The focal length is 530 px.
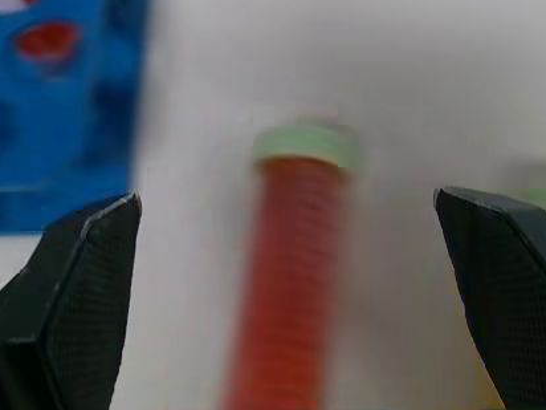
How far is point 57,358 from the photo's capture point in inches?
2.48

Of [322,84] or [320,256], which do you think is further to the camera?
[322,84]

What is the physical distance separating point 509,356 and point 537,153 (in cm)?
11.7

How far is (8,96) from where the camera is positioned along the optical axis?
163 mm

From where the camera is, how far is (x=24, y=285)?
6.7cm

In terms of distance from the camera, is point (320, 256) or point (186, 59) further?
point (186, 59)

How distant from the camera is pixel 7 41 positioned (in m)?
0.17

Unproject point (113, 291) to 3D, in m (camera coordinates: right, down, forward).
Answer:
(-0.026, 0.014, 0.085)

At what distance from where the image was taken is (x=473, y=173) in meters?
0.17

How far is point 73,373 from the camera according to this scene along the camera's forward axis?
0.07m

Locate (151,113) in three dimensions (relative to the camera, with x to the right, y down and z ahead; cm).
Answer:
(-4.5, -3.4, 19.4)

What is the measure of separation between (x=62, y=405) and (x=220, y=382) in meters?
0.09

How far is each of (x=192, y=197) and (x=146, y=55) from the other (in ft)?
0.21

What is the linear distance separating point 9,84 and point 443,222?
5.51 inches

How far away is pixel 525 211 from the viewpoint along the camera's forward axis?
8.2 cm

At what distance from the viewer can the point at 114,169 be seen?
177 mm

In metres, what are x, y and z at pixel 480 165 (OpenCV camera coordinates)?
(0.069, -0.013, 0.176)

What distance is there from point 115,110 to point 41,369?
13.7 centimetres

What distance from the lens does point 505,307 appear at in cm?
8.0

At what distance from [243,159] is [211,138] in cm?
1.5
